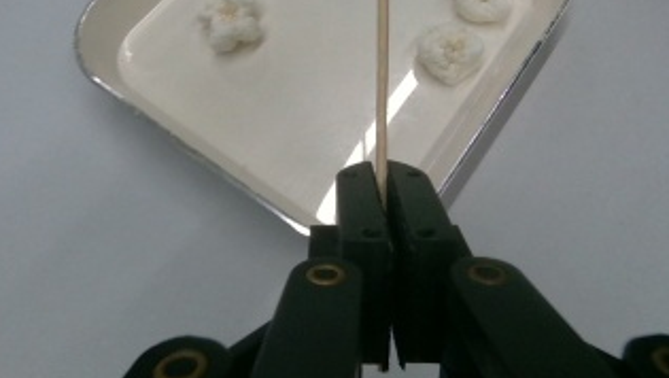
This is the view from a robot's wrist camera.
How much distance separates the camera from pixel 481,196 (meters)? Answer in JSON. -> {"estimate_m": 0.163}
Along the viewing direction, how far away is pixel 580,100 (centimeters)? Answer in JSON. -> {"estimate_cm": 17.4}
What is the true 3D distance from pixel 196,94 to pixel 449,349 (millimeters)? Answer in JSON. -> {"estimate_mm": 141}
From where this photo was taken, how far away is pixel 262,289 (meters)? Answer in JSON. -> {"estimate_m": 0.154}
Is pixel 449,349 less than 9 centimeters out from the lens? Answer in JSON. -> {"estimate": true}
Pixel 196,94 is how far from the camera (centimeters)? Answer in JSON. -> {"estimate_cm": 17.8}
